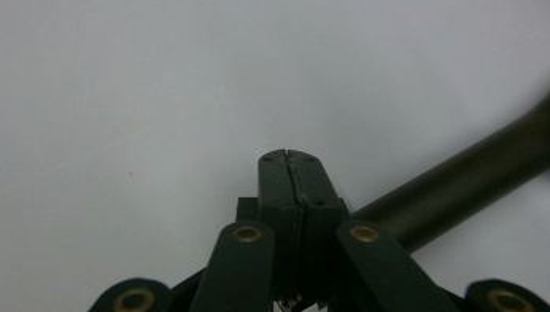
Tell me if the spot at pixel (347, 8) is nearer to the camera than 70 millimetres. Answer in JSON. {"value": false}
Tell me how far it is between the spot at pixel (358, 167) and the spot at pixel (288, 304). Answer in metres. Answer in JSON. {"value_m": 0.057}
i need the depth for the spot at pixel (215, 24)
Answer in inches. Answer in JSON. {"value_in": 5.6}
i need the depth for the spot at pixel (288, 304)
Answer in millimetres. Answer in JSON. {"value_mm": 87}
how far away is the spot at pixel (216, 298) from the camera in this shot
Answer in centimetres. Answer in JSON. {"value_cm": 5.3}
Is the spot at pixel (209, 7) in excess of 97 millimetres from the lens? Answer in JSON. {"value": true}
